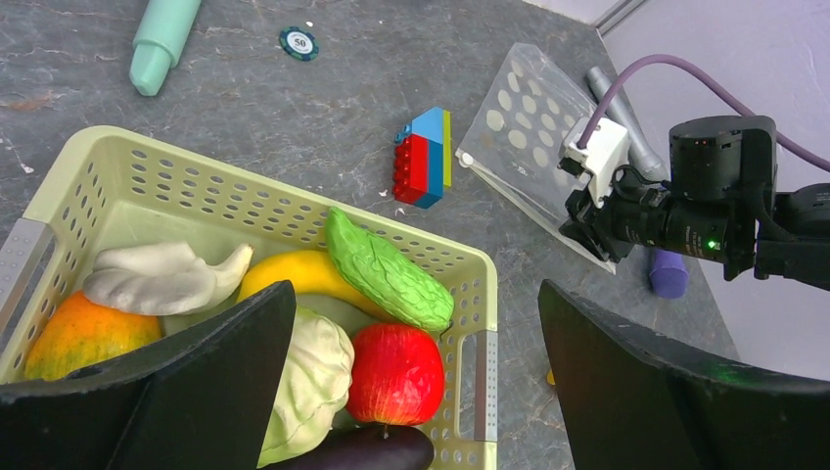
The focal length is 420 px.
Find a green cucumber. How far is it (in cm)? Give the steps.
Location: (388, 278)
Endpoints: (325, 230), (450, 323)
Size in the image = sqrt((450 - 325)**2 + (323 - 230)**2) = 156 px
Actual size ~ 11.9 cm
Depth = focal length * actual size / size in the image = 420 * 11.9 / 156 = 32.0 cm
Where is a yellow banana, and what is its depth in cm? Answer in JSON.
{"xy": [303, 266], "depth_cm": 31.5}
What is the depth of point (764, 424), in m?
0.05
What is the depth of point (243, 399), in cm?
10.4
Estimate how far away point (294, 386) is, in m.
0.23
